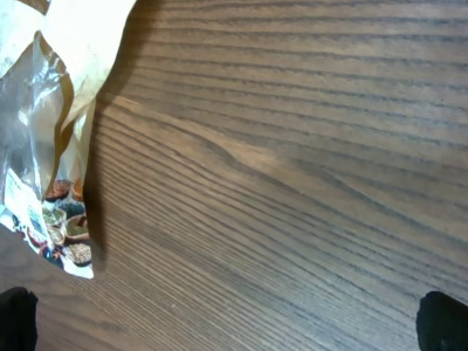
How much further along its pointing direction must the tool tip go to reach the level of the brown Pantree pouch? approximately 0.136 m
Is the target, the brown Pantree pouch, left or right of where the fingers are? left
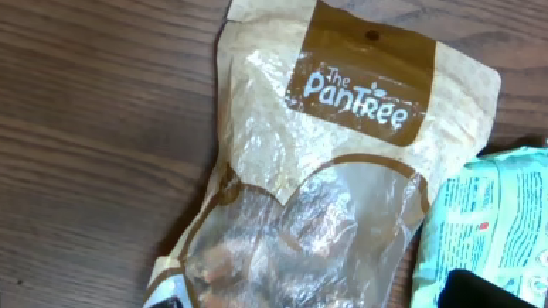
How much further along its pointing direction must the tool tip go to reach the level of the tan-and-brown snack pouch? approximately 0.144 m
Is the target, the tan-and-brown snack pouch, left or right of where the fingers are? right
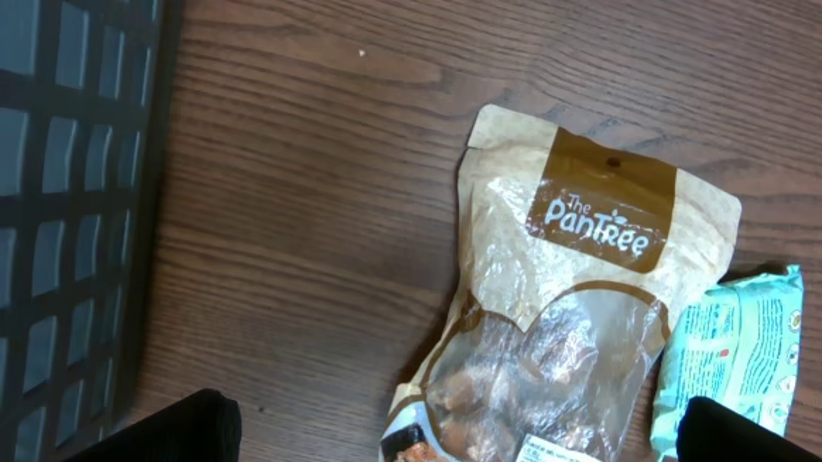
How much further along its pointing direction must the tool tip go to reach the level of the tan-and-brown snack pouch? approximately 0.143 m
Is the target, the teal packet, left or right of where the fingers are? right
